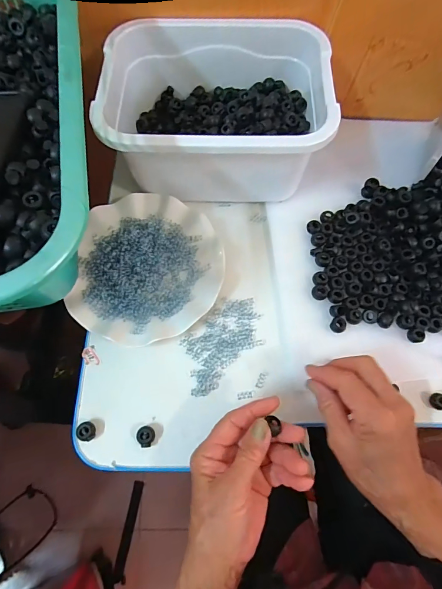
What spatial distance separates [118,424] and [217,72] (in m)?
0.445

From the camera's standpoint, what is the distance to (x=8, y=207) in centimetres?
24.6

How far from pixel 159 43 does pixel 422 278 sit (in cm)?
42.1

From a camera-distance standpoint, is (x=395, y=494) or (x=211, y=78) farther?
(x=211, y=78)

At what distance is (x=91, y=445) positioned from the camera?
0.335 meters

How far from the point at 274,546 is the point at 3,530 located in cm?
80.0

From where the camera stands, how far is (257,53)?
1.371 ft

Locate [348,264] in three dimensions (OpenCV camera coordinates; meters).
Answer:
(0.153, -0.036, 0.407)

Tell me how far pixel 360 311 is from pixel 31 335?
1.487 feet

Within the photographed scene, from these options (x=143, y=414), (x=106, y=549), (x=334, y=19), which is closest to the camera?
(x=143, y=414)

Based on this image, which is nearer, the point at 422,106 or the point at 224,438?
the point at 224,438

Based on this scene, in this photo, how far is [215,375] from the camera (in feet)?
1.202

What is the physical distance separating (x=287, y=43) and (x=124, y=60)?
0.191m

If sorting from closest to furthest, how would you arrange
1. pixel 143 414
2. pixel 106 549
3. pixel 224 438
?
pixel 224 438 < pixel 143 414 < pixel 106 549

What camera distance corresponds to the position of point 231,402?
1.169 feet

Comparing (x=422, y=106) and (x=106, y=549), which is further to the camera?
(x=106, y=549)

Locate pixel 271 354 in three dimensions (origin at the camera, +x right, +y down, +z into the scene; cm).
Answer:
(5.7, 6.7, 37.9)

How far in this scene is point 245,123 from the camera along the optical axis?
39.5 centimetres

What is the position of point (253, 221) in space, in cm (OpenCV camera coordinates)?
(4.2, -9.6, 44.4)

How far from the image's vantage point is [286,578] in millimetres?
387

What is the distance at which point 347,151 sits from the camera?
0.488 meters

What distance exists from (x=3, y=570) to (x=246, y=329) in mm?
946

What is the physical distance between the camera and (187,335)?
0.381 meters
